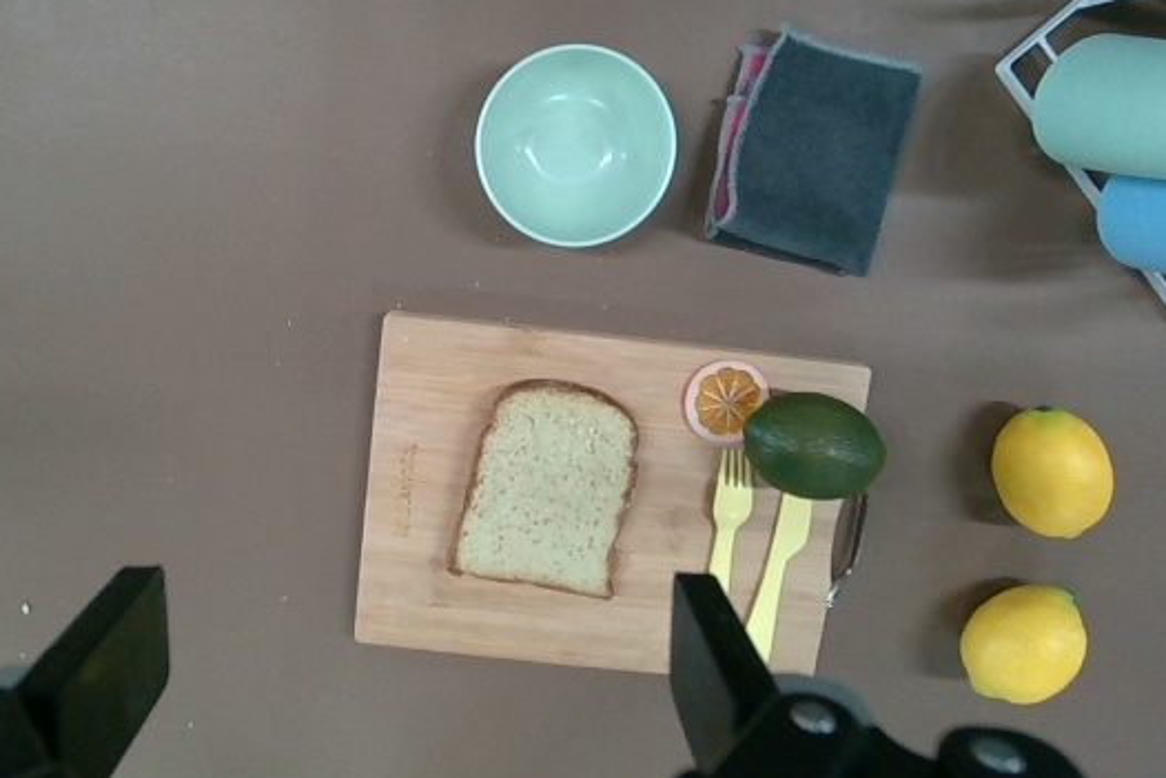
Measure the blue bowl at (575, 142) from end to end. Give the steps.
Physical span ≈ 12.2 cm
Endpoints: (575, 45), (575, 247)
Span in the image = 247 - 45 = 202 px
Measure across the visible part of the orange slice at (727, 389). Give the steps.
Physical span ≈ 5.8 cm
Endpoints: (696, 434), (746, 363)
Span in the image = √((746 - 696)² + (434 - 363)²) = 87 px
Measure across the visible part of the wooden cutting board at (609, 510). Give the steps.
Physical span ≈ 23.7 cm
Endpoints: (592, 665), (628, 339)
Span in the image = √((628 - 592)² + (665 - 339)²) = 328 px
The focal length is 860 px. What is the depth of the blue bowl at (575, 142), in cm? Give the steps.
Depth = focal length · physical span / span in the image = 860 · 12.2 / 202 = 51.9 cm
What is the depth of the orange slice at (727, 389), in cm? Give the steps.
Depth = focal length · physical span / span in the image = 860 · 5.8 / 87 = 57.3 cm
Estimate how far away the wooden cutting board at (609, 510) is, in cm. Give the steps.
Depth = focal length · physical span / span in the image = 860 · 23.7 / 328 = 62.1 cm
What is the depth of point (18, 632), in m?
0.618
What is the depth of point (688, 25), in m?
0.552
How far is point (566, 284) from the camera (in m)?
0.578
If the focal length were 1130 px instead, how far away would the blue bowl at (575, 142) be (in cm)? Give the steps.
Depth = focal length · physical span / span in the image = 1130 · 12.2 / 202 = 68.2 cm
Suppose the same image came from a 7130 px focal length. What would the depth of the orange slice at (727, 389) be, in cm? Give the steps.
Depth = focal length · physical span / span in the image = 7130 · 5.8 / 87 = 475.3 cm
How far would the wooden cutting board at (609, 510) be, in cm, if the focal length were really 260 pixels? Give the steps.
Depth = focal length · physical span / span in the image = 260 · 23.7 / 328 = 18.8 cm
